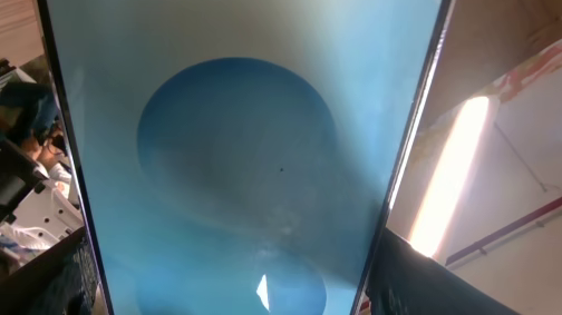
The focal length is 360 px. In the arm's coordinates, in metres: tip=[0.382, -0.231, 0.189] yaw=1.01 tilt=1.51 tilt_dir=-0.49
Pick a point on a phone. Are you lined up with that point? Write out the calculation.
Phone: at (243, 29)
Where the gripper would land if lowered vertically: (229, 243)
Error right in the image: about 0.042 m
Error up in the image: about 0.010 m
Image right, in the arm's axes = (cos(yaw), sin(yaw)) = (cos(1.01), sin(1.01)) = (0.532, 0.847)
Image up, in the arm's axes = (-sin(yaw), cos(yaw)) = (-0.847, 0.532)
Move = error right * image right + error up * image up = 0.042 * (0.532, 0.847) + 0.010 * (-0.847, 0.532) = (0.014, 0.041) m
Goal = tip + move = (0.382, -0.231) + (0.014, 0.041) = (0.396, -0.190) m
Distance to move = sqrt(0.014^2 + 0.041^2) = 0.043 m
Lined up (within 0.02 m)? 0.043 >= 0.02, so no
